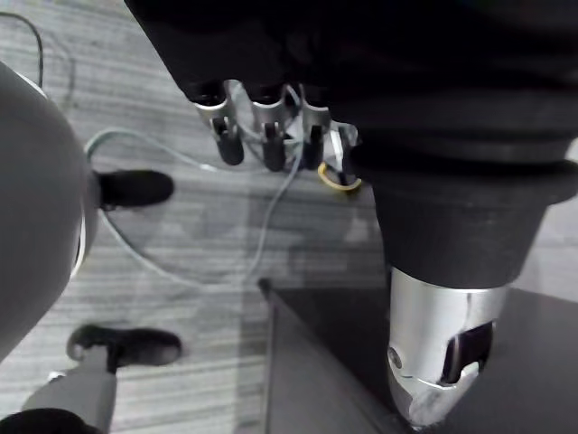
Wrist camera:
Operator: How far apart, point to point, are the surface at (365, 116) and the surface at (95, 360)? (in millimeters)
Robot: 615
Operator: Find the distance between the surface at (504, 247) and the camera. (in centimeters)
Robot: 7.2
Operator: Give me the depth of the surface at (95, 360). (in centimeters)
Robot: 48.1
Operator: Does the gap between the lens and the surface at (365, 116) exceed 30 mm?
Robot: Yes.
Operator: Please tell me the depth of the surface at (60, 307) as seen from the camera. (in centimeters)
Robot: 52.3
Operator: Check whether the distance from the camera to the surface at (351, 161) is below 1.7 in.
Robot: No.
